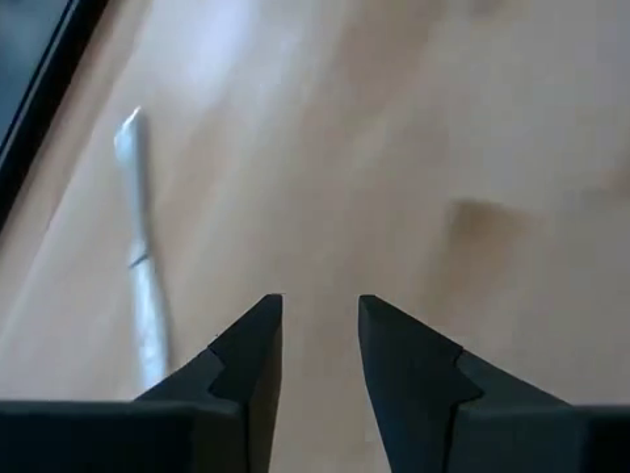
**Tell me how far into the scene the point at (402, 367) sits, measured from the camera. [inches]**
3.1 in

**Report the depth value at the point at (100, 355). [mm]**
252 mm

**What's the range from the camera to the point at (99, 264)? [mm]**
268 mm

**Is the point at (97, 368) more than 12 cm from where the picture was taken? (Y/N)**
Y

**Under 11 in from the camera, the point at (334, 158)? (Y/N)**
Y

